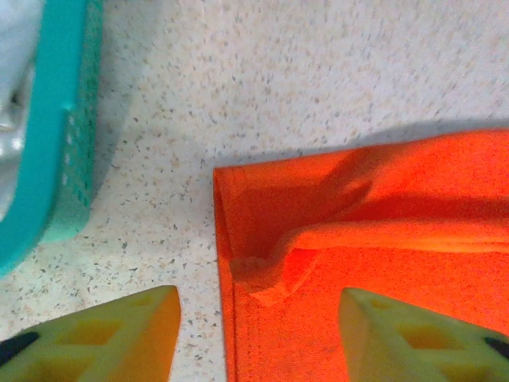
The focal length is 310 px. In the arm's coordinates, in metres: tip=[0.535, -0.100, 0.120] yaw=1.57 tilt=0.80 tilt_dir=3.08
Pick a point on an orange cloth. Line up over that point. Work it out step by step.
Orange cloth: at (446, 204)
Going straight down, the gripper lands at: (249, 300)
Error right in the picture ≈ 0.131 m
Error up in the picture ≈ 0.060 m
Picture right, in the arm's axes = (cos(yaw), sin(yaw)) = (cos(1.57), sin(1.57)) = (0.001, 1.000)
Picture up, in the arm's axes = (-sin(yaw), cos(yaw)) = (-1.000, 0.001)
Move = error right * picture right + error up * picture up = 0.131 * (0.001, 1.000) + 0.060 * (-1.000, 0.001) = (-0.060, 0.131) m
Target = tip + move = (0.535, -0.100) + (-0.060, 0.131) = (0.475, 0.031) m
Distance to move = sqrt((-0.060)^2 + 0.131^2) = 0.144 m
Already lined up (within 0.02 m)? 0.144 >= 0.02, so no
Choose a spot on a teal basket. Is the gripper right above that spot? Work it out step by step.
Teal basket: at (50, 207)
Going straight down, the gripper lands at: (249, 300)
Error right in the picture ≈ -0.068 m
Error up in the picture ≈ 0.029 m
Picture right, in the arm's axes = (cos(yaw), sin(yaw)) = (cos(1.57), sin(1.57)) = (0.001, 1.000)
Picture up, in the arm's axes = (-sin(yaw), cos(yaw)) = (-1.000, 0.001)
Move = error right * picture right + error up * picture up = -0.068 * (0.001, 1.000) + 0.029 * (-1.000, 0.001) = (-0.029, -0.068) m
Target = tip + move = (0.535, -0.100) + (-0.029, -0.068) = (0.506, -0.168) m
Distance to move = sqrt((-0.029)^2 + (-0.068)^2) = 0.074 m
Lined up (within 0.02 m)? 0.074 >= 0.02, so no
